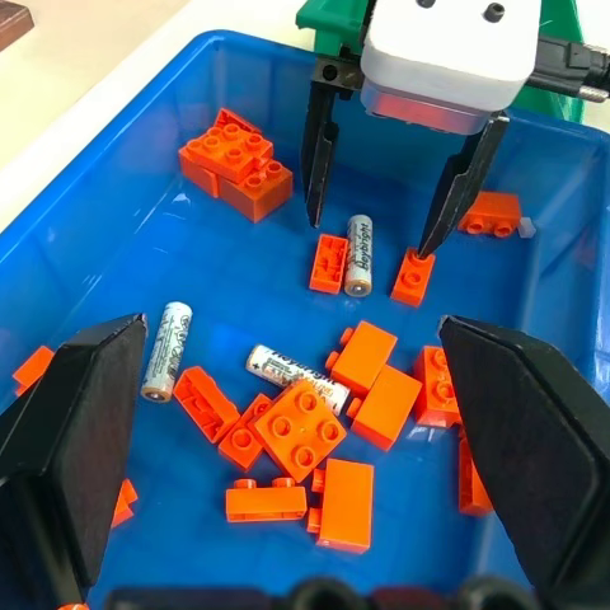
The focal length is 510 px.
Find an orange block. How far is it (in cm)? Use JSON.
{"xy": [343, 521], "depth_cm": 18.4}
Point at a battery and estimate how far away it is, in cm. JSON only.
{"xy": [170, 339], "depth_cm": 22.7}
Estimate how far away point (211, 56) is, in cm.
28.8
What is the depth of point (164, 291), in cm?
25.4
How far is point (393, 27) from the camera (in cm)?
13.7
